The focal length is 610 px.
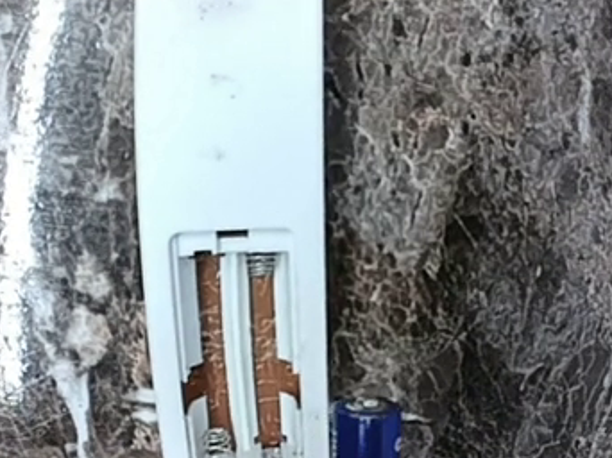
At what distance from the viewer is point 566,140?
139 mm

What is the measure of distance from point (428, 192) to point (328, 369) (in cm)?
4.7

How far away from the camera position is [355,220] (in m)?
0.137

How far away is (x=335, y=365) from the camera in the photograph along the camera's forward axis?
141 millimetres

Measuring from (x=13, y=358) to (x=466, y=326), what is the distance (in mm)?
110

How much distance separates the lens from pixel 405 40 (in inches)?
5.19

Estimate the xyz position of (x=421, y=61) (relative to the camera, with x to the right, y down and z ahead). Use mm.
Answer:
(25, -38, 133)

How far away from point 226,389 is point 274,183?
42mm

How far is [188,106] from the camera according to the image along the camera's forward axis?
4.28 inches

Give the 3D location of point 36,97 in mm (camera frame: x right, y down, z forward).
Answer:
(-60, -30, 126)

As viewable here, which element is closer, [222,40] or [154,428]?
[222,40]

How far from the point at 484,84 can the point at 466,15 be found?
1.7 centimetres

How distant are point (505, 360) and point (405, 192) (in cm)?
5.0

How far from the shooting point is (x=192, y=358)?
0.118m

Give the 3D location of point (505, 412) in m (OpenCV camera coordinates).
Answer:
(0.052, 0.047, 0.148)

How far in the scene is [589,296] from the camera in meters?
0.146

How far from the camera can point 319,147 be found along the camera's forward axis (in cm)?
11.3

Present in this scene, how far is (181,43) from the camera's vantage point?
10.7 centimetres

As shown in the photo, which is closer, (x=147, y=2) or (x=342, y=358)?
(x=147, y=2)

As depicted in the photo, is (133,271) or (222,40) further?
(133,271)
